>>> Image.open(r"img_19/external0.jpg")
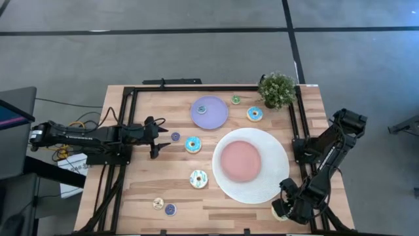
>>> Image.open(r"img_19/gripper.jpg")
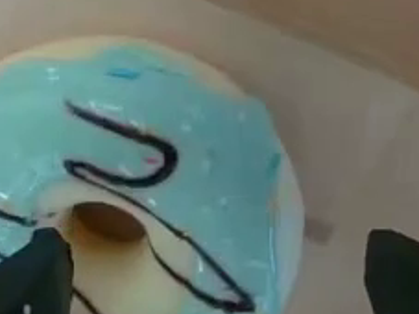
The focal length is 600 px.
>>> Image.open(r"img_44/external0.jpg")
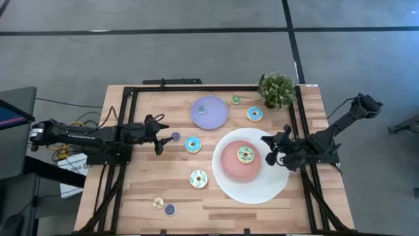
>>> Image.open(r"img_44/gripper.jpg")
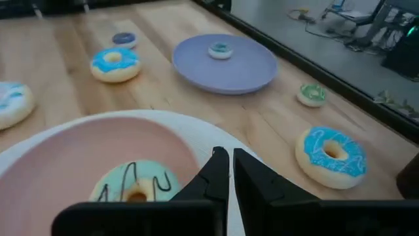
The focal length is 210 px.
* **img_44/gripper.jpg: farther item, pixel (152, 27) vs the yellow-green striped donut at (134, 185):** pixel (152, 27)
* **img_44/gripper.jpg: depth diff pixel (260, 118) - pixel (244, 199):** 25.3 centimeters
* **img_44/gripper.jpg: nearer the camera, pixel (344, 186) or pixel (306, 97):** pixel (344, 186)
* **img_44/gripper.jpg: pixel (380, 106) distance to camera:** 35.1 centimeters
